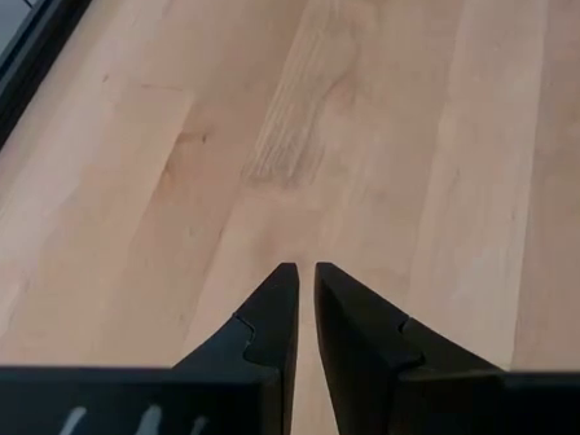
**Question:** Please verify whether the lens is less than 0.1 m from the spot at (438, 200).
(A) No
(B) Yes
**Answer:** (A)

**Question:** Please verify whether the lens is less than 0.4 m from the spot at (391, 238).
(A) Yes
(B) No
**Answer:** (A)

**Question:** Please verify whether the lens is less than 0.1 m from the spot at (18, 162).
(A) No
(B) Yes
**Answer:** (A)

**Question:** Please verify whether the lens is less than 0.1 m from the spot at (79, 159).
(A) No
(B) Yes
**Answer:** (A)

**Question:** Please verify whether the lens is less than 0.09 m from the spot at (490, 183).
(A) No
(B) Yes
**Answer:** (A)

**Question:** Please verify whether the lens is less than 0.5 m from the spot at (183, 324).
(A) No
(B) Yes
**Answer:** (B)

